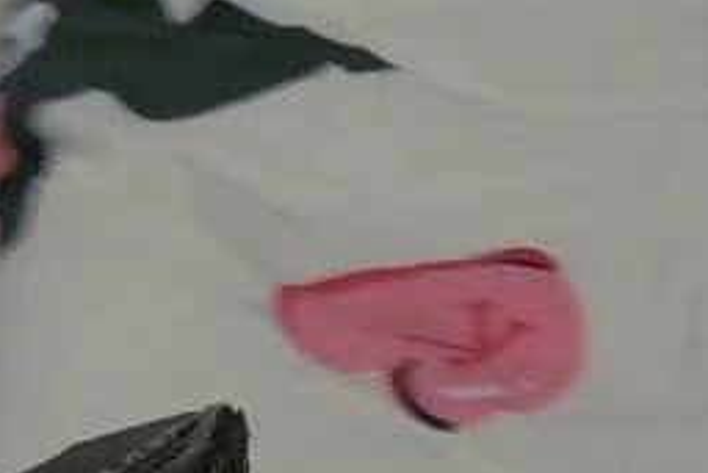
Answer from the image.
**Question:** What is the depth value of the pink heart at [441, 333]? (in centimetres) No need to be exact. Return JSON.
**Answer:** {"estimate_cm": 27}

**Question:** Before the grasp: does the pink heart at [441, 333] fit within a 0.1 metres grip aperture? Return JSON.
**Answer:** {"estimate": true}

